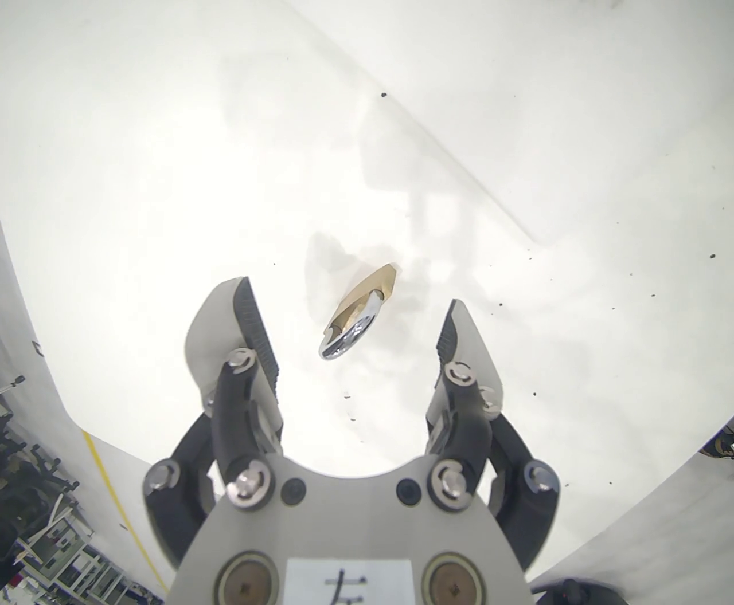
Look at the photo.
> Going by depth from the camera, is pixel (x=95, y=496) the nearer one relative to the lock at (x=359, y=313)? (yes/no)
no
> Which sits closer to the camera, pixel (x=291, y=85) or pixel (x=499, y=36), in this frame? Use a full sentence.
Between pixel (x=499, y=36) and pixel (x=291, y=85), the nearer to the camera turns out to be pixel (x=499, y=36).
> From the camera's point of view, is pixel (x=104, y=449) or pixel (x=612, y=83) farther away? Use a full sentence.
Out of pixel (x=612, y=83) and pixel (x=104, y=449), the one further from the camera is pixel (x=104, y=449).
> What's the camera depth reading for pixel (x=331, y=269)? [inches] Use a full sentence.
The distance between the lens and pixel (x=331, y=269) is 6.6 inches.
